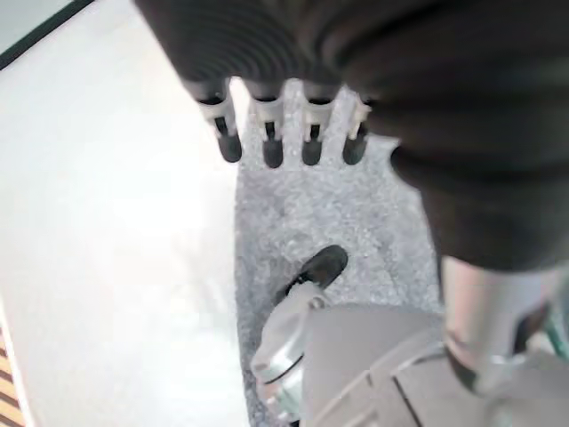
Now determine: pixel (19,342) or pixel (373,374), which is farther from the camera? Tell me briefly.
Pixel (19,342) is more distant.
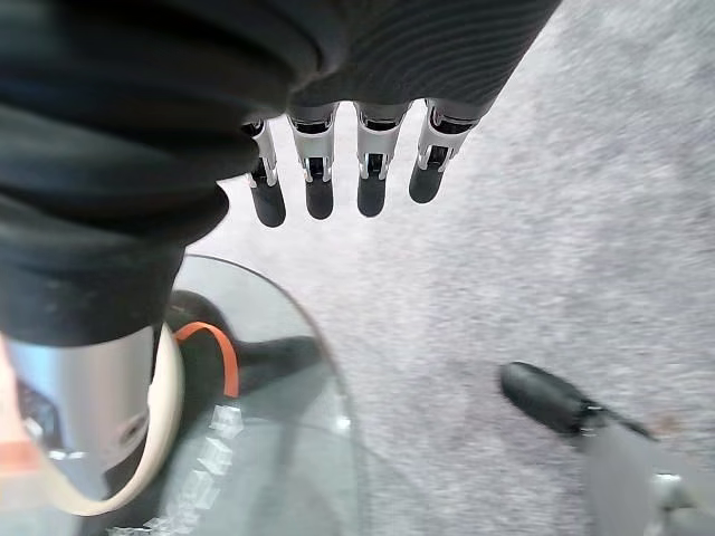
Now determine: pixel (234,300) or pixel (544,518), which is farther from the camera? Tell me briefly.
Pixel (544,518) is more distant.
